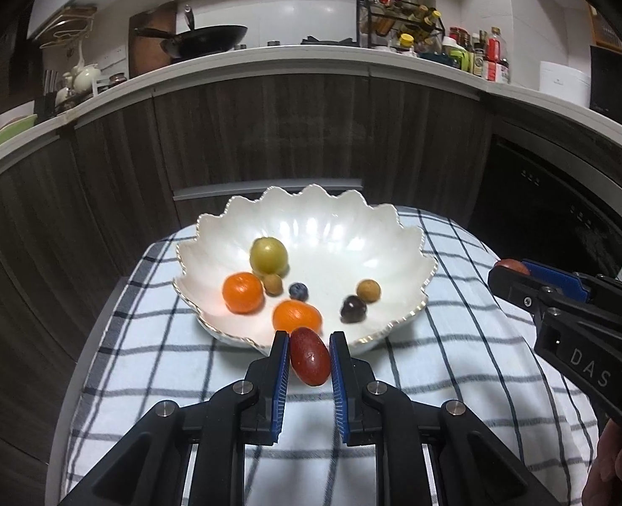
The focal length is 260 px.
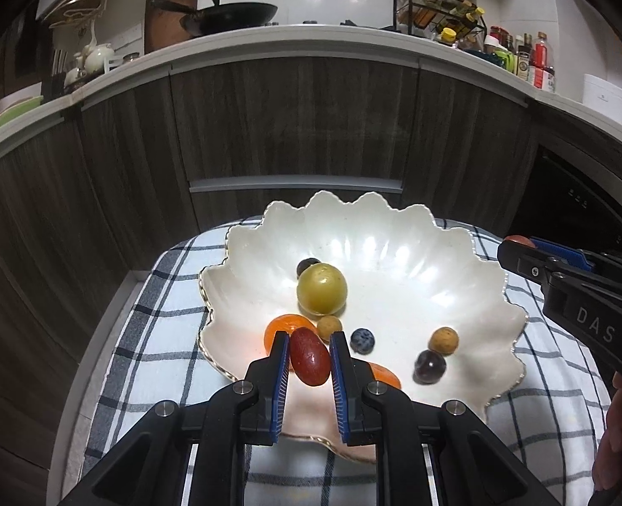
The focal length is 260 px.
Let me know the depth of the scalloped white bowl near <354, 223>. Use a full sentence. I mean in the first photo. The distance between the camera and the scalloped white bowl near <354, 223> comes out to 36.8 cm.
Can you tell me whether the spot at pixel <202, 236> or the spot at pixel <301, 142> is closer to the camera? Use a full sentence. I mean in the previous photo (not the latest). For the spot at pixel <202, 236> versus the spot at pixel <301, 142>, closer to the camera is the spot at pixel <202, 236>.
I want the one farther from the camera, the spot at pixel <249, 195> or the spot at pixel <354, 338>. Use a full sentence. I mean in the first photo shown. Comparing the spot at pixel <354, 338> and the spot at pixel <249, 195>, the more distant object is the spot at pixel <249, 195>.
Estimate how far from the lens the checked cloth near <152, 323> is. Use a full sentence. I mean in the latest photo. The checked cloth near <152, 323> appears at a camera distance of 22.7 cm.
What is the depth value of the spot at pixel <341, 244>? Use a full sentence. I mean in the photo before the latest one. The range from the camera to the spot at pixel <341, 244> is 36.9 cm.
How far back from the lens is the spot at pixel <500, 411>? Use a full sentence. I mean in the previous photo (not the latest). The depth of the spot at pixel <500, 411> is 16.3 cm.
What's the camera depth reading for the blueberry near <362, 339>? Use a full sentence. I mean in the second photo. Measured from the camera, the blueberry near <362, 339> is 20.5 cm away.
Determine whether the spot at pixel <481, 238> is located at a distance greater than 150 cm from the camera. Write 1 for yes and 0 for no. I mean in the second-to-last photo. 0
